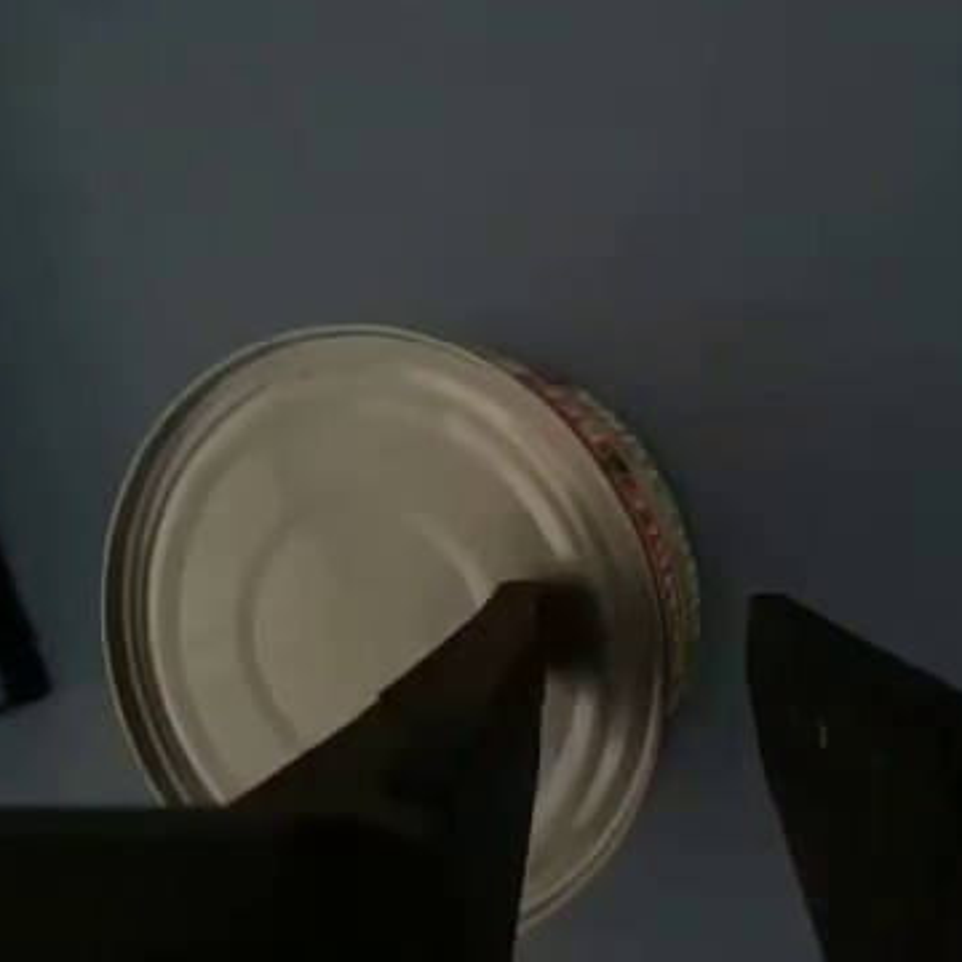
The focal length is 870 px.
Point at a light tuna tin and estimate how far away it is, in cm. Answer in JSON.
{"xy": [399, 575], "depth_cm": 11.8}
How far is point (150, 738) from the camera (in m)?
0.131
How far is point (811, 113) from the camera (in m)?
0.121
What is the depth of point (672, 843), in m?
0.138
